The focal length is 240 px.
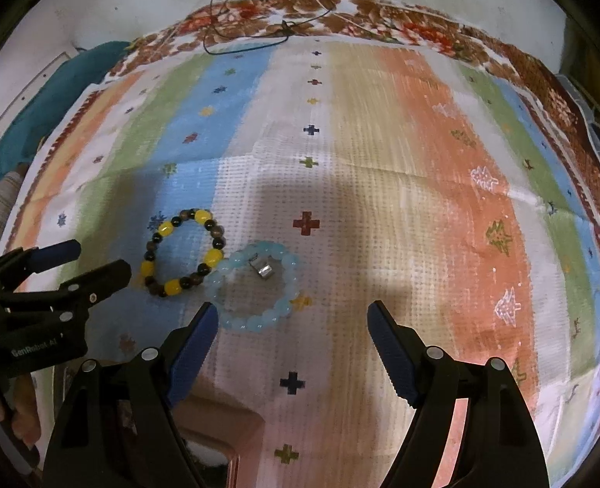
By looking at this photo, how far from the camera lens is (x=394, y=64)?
0.311 meters

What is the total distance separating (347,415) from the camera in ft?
0.406

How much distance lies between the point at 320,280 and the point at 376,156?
0.430 ft

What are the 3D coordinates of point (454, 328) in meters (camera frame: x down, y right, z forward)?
(0.063, 0.117, 0.143)

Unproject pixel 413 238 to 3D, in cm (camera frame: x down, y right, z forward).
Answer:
(-0.5, 9.1, 17.4)

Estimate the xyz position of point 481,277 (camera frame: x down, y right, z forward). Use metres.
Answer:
(0.028, 0.154, 0.158)

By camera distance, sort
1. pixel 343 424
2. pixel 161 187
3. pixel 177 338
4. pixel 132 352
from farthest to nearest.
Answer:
pixel 161 187 > pixel 132 352 > pixel 343 424 > pixel 177 338

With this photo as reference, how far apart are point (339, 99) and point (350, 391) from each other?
302 mm

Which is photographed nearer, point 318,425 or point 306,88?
point 318,425

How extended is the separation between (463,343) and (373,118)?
244 mm

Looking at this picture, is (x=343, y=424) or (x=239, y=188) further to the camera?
(x=239, y=188)

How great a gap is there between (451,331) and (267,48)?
0.530m

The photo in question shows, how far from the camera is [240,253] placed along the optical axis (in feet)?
0.575

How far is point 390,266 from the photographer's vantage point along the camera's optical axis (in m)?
0.166

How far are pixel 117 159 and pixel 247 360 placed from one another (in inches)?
12.33

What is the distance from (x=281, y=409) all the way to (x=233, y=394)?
34 mm

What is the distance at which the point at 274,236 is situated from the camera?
181 mm

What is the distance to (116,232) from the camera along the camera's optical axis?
0.640 feet

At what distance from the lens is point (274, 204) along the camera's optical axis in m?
0.192

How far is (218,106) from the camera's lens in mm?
267

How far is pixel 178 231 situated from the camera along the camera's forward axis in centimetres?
18.9

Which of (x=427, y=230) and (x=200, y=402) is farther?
(x=427, y=230)

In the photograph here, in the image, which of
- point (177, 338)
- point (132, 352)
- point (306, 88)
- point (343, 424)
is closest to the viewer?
point (177, 338)
